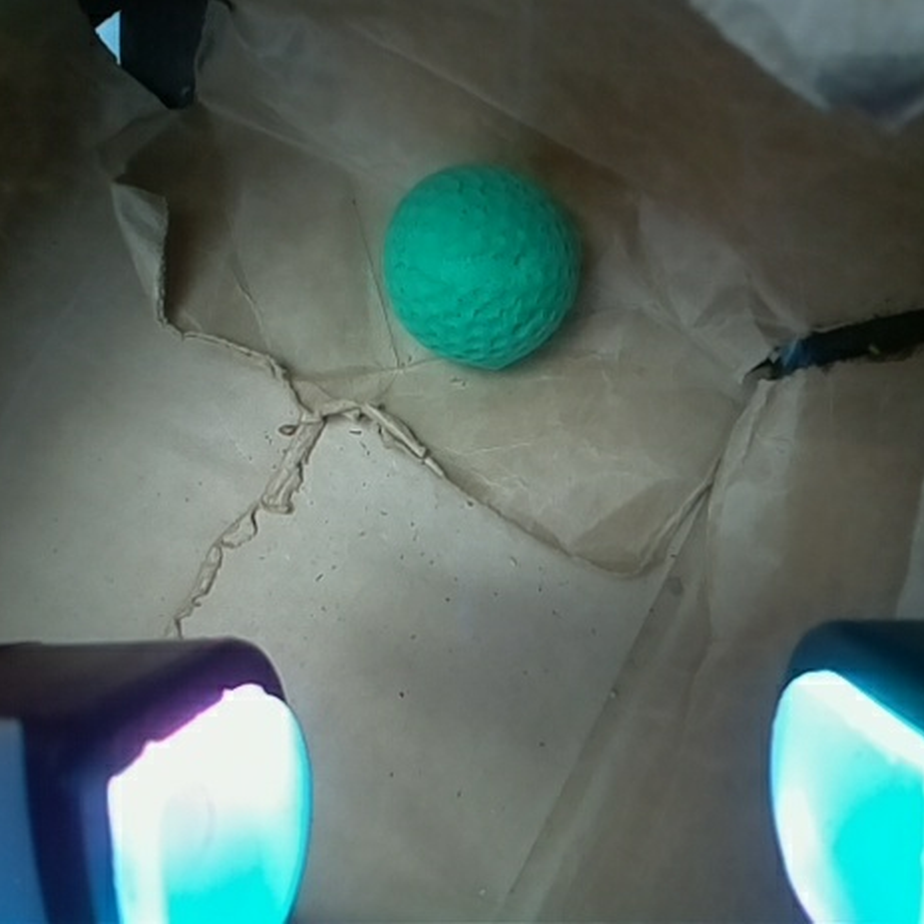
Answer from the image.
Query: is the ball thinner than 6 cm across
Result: Yes
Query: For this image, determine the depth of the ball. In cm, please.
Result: About 12.1 cm
